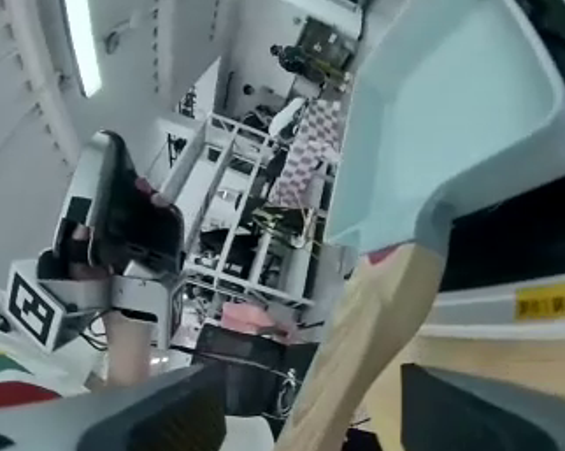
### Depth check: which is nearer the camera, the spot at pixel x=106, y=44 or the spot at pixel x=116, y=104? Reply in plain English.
That would be the spot at pixel x=106, y=44.

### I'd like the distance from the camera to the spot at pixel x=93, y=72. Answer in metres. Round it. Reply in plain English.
Close to 1.8 metres.

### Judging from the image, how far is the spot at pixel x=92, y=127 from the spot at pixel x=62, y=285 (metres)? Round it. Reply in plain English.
I'd say 3.4 metres.

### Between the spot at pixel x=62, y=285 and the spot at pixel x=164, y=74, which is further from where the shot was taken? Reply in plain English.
The spot at pixel x=164, y=74 is further away.

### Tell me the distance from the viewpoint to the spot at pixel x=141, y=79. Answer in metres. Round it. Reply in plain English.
Maybe 3.2 metres.

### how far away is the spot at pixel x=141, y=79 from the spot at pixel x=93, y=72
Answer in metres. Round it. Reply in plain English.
About 1.6 metres, straight-line.

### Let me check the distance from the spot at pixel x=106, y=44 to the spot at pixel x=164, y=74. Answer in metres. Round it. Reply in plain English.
My estimate is 2.1 metres.

